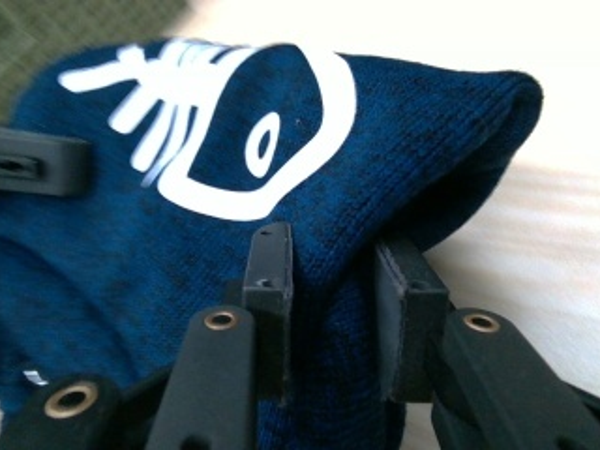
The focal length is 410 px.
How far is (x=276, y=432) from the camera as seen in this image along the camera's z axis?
3.23 inches

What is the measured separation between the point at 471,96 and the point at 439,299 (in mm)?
45

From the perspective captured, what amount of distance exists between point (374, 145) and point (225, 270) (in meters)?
0.047

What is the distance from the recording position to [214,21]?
35.8 centimetres

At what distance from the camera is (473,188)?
0.343ft

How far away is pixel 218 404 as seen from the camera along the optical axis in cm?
4.9

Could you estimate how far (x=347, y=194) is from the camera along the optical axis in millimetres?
88

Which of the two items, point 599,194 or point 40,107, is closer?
point 599,194

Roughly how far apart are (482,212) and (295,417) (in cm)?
11.2

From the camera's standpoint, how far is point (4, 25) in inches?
11.60

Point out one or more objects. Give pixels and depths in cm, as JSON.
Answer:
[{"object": "knit", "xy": [377, 132], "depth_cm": 9.0}]

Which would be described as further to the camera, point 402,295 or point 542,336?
point 542,336

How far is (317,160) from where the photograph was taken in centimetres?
9.7

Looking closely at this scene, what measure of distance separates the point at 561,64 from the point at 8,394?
0.253 meters

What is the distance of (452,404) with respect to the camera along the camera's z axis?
2.57 inches

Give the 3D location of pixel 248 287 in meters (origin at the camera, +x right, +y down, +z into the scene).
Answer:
(-0.009, 0.011, 0.070)

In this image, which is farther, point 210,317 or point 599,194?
point 599,194

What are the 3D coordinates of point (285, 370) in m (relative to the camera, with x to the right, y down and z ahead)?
(-0.003, 0.026, 0.073)
